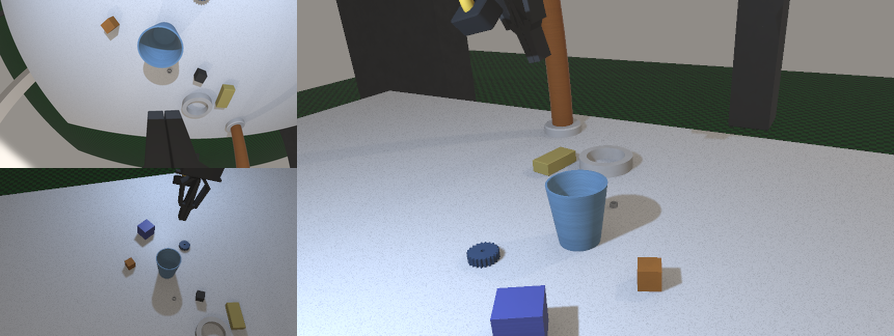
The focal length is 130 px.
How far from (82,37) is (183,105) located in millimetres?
396

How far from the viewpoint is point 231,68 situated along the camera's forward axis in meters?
0.319

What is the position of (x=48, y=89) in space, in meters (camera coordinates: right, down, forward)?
(-0.602, 0.032, 0.611)

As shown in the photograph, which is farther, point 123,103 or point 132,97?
point 123,103

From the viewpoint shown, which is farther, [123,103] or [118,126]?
[118,126]

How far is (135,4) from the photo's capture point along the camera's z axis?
0.887 feet

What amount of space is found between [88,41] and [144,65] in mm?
193

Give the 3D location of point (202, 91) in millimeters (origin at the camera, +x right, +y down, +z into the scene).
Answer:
(173, 22, 393)

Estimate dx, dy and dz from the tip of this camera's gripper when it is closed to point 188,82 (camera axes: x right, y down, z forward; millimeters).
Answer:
(113, -32, 298)

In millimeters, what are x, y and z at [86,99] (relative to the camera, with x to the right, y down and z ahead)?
(-294, 74, 563)

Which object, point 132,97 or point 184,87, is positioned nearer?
point 184,87

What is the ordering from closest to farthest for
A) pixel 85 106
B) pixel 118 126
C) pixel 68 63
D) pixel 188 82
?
pixel 188 82
pixel 68 63
pixel 85 106
pixel 118 126

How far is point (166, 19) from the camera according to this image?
281 mm

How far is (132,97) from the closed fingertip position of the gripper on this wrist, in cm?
40.1

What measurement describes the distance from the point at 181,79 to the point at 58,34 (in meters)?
0.452

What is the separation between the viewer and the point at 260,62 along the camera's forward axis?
10.97 inches

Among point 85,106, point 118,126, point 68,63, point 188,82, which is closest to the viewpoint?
point 188,82

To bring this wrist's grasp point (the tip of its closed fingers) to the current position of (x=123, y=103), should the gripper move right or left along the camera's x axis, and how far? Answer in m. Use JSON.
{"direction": "left", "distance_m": 0.113}

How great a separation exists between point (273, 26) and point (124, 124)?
28.29 inches

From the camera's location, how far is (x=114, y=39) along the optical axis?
343 mm

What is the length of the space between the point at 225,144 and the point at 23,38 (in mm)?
2925

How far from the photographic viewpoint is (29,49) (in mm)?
436

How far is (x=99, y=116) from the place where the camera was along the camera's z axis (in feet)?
2.071

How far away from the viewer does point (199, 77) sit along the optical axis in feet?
1.093

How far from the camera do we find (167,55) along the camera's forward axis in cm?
28.4

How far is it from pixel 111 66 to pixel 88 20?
0.539 ft

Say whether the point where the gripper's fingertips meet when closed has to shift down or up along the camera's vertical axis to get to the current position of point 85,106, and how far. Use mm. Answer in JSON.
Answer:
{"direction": "down", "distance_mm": 87}
